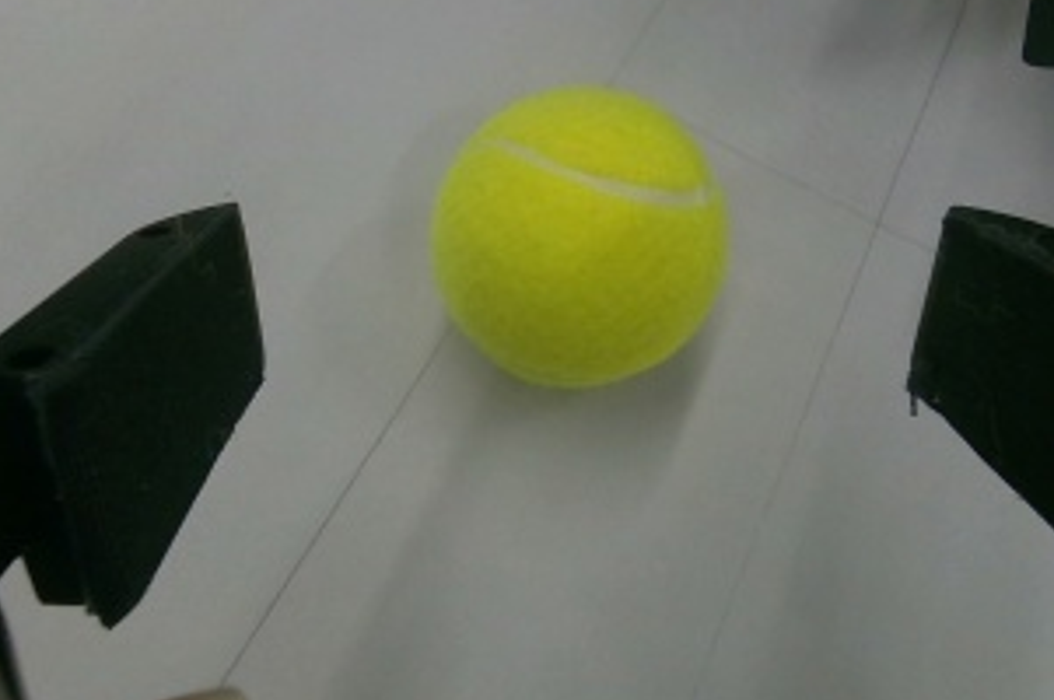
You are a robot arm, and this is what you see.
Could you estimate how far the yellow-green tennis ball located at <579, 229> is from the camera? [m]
roughly 0.144 meters
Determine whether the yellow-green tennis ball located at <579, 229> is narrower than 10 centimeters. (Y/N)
Y
